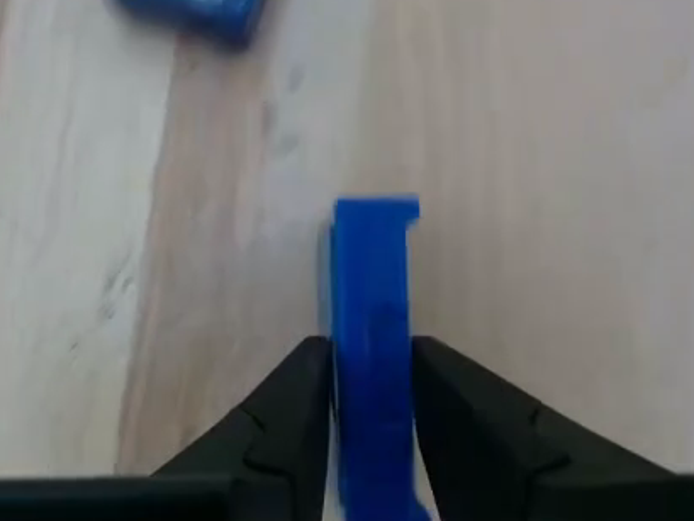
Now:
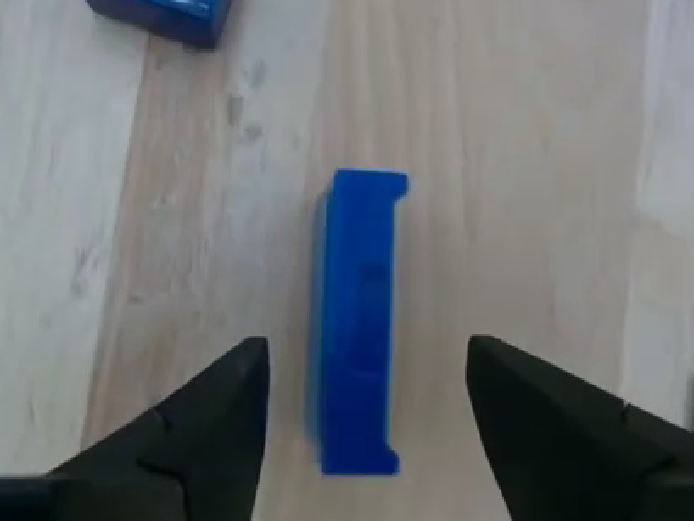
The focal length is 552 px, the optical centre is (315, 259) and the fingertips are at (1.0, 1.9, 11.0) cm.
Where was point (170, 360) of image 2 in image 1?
[204, 389]
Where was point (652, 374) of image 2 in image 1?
out of view
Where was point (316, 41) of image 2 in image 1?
[354, 43]
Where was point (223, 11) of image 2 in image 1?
[254, 15]
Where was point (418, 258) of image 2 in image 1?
[467, 271]
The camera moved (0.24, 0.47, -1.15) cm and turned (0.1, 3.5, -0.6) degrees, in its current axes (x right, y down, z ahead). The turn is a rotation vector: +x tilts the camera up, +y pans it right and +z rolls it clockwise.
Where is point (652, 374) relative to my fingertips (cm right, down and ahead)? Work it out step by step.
Match in image 1: out of view, so can't triangulate
Estimated depth ≈ 16.1 cm
Right of the camera ≈ 10.0 cm
Down from the camera ≈ 3.4 cm
From the fingertips = (right, down, depth) − fingertips = (10.0, 3.4, 16.1) − (1.0, 1.9, 11.0) = (9.0, 1.5, 5.1) cm
Would closing now pinch that exact spot? no
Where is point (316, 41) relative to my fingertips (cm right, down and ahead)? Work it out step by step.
Match in image 1: (354, 43)
Lens distortion: small
With the camera's turn undone = (354, 43) rotated by (-0.1, -3.5, 0.6) degrees = (322, 45)
Shift in x = 322 − 316 = 6 px, too small to triangulate
Estimated depth ≈ 15.5 cm
Right of the camera = (x − centre x) × depth / focal length = (316 − 315) × 15.5 / 552 = 0.0 cm
Down from the camera = (y − centre y) × depth / focal length = (41 − 259) × 15.5 / 552 = -6.1 cm
From the fingertips = (right, down, depth) − fingertips = (0.0, -6.1, 15.5) − (1.0, 1.9, 11.0) = (-1.0, -8.0, 4.5) cm
Would closing now pinch that exact spot? no
